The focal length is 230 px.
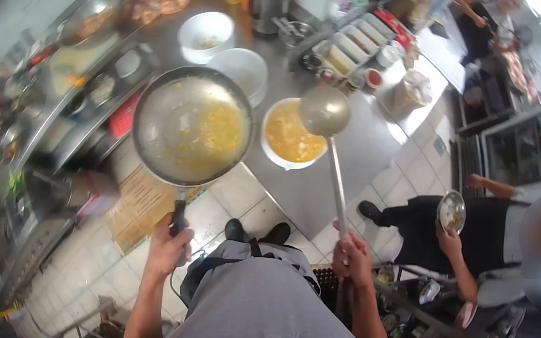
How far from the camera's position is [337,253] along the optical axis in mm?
432

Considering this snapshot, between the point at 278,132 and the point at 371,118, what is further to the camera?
the point at 371,118

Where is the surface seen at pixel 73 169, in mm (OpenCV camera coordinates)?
(-1341, 22, 1096)

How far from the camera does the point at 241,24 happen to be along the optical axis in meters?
0.819

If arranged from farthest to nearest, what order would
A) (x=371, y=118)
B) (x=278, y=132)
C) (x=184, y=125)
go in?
(x=371, y=118) > (x=278, y=132) > (x=184, y=125)

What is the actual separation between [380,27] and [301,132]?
1.847ft

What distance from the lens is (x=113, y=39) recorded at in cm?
66.6

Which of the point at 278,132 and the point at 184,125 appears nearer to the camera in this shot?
the point at 184,125

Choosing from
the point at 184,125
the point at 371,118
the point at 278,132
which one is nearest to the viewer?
the point at 184,125

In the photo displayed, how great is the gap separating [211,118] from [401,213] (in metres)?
1.328

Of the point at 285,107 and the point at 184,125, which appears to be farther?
the point at 285,107

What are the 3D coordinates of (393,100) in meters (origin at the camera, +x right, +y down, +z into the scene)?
(0.461, -0.248, 0.715)

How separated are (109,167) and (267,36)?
1.377 meters

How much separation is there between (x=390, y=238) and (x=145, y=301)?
1.742m

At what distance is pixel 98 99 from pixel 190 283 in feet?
3.731

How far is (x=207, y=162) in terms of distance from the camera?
543mm

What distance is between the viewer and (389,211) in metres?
1.343

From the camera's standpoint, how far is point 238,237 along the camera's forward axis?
144.7 centimetres

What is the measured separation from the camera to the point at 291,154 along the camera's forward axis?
23.40 inches

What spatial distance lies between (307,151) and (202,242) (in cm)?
115.6

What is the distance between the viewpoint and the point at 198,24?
648mm

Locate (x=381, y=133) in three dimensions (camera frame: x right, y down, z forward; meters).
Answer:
(0.384, -0.117, 0.698)

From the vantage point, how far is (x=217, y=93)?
21.44 inches
